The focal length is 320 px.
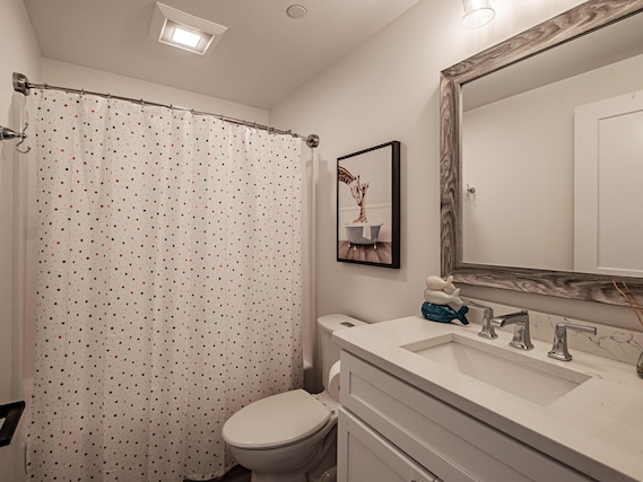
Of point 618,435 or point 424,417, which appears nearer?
point 618,435

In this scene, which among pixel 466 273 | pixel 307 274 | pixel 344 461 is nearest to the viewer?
pixel 344 461

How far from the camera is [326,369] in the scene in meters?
1.85

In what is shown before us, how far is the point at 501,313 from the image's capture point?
119 centimetres

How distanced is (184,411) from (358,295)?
1.12 m

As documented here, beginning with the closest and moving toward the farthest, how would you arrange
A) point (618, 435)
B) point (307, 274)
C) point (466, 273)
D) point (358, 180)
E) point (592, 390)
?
point (618, 435) < point (592, 390) < point (466, 273) < point (358, 180) < point (307, 274)

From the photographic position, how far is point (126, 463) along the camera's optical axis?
150 centimetres

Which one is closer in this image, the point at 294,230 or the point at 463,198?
the point at 463,198

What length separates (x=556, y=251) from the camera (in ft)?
3.51

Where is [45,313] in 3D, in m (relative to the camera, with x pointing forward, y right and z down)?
(1.34, -1.20, 0.32)

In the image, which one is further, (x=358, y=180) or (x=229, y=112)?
(x=229, y=112)

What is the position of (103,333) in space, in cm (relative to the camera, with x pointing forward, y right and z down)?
(145, -103, 44)

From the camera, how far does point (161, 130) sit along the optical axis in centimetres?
159

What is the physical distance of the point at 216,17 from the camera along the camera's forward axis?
1.58m

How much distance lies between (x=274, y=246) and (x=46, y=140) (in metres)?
1.20

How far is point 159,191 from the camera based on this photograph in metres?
1.58

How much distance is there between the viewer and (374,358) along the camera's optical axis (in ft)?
3.16

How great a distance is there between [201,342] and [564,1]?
2065 millimetres

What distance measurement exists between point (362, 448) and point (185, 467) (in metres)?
1.18

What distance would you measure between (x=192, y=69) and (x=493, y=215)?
206cm

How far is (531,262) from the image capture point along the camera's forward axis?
112cm

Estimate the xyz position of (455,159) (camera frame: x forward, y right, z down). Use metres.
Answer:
(1.33, 0.55, -0.34)

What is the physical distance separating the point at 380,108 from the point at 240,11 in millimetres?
849
